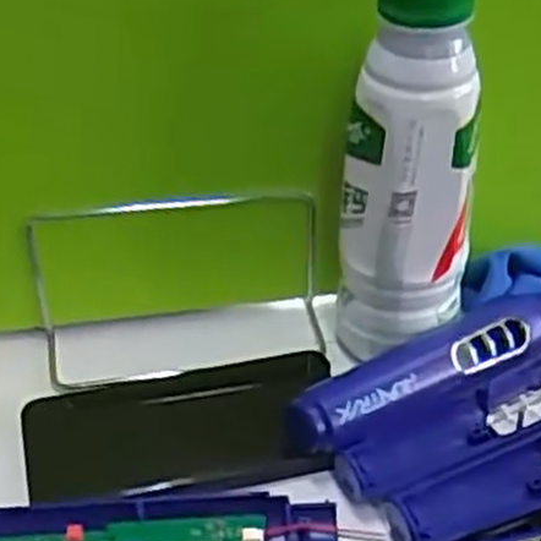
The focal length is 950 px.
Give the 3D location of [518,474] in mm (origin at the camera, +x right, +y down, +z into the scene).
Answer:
(116, 95, 436)

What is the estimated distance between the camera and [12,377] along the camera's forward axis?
0.49 meters

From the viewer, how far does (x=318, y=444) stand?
1.442 feet

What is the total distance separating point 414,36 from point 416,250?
3.86 inches

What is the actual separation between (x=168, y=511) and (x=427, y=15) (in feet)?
0.78

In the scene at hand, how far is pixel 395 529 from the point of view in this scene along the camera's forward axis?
0.41m

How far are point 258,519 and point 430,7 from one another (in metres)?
0.23

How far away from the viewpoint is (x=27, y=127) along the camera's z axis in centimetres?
48.2

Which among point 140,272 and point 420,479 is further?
point 140,272

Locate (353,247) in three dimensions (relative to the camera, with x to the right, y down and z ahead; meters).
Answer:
(0.041, -0.011, 0.474)

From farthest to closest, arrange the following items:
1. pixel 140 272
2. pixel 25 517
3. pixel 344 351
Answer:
pixel 140 272
pixel 344 351
pixel 25 517

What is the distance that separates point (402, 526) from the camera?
41.2 centimetres

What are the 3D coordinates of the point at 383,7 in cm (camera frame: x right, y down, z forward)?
(4.7, -10.8, 40.8)

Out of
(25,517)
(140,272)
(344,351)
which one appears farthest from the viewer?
(140,272)

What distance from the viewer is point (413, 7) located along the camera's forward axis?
0.41m

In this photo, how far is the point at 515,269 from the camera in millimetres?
527

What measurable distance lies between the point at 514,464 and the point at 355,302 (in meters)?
0.11

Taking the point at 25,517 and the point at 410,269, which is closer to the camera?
the point at 25,517

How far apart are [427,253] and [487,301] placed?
0.226 feet

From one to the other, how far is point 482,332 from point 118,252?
22.7 centimetres

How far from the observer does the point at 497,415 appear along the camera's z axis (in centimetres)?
47.0

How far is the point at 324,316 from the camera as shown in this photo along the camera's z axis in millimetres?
545

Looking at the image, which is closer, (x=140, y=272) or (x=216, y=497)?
(x=216, y=497)
